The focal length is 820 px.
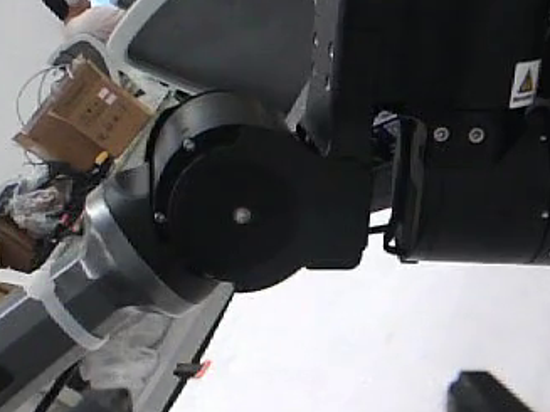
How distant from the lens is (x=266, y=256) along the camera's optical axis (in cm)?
31.5

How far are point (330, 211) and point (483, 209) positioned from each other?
0.184 ft

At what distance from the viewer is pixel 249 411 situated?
740mm

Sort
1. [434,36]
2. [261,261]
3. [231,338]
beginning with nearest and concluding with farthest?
[434,36]
[261,261]
[231,338]

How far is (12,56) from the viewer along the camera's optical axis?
3.941 metres

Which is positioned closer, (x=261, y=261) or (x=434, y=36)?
(x=434, y=36)

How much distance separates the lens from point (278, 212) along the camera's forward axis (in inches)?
12.16

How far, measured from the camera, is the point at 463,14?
26.8 centimetres

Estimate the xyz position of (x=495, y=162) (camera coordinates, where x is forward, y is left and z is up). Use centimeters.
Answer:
(28.5, -7.6, 1.5)

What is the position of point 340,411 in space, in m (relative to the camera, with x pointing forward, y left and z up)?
(0.615, -0.049, -0.154)

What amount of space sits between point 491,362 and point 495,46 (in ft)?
0.938

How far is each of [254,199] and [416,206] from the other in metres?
0.059

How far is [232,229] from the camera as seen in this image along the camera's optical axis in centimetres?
31.1

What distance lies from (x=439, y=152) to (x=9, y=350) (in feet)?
0.666

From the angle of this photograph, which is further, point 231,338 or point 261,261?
point 231,338

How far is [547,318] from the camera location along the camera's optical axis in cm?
49.2

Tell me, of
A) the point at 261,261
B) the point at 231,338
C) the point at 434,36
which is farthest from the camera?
the point at 231,338

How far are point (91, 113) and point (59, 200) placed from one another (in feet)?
0.968

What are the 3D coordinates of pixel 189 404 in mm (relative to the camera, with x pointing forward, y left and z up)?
(870, 91, -210)

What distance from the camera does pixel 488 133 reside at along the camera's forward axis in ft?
0.918

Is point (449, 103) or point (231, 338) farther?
point (231, 338)

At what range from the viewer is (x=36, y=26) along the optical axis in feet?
13.126

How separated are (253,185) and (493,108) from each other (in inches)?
3.51
